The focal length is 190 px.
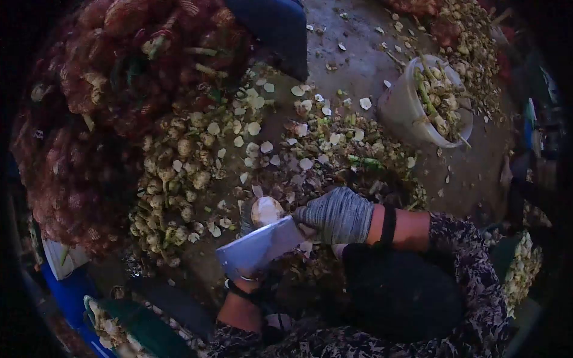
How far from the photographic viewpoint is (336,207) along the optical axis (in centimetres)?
26.6

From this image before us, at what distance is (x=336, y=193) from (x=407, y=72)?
36.5cm

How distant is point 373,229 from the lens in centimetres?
26.1

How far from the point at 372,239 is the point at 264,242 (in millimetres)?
170

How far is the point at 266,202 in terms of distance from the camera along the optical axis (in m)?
0.303

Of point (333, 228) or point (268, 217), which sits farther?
point (268, 217)

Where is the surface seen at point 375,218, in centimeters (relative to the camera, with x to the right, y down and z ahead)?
(13.9, 6.0, 26.2)

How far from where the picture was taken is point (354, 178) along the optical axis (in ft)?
1.679

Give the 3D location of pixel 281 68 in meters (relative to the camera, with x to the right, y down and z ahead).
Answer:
(-0.017, -0.385, 0.562)

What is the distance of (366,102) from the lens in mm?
562

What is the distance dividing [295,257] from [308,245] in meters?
0.061

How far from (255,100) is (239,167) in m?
0.222

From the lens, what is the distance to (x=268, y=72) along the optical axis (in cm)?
56.1

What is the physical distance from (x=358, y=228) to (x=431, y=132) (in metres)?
0.311

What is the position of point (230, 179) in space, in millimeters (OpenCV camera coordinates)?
(-182, 1, 581)

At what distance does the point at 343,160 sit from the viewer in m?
0.533

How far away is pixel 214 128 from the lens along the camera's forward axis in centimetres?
52.8

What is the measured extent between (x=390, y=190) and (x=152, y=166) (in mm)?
741

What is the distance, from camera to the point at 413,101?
1.091 feet
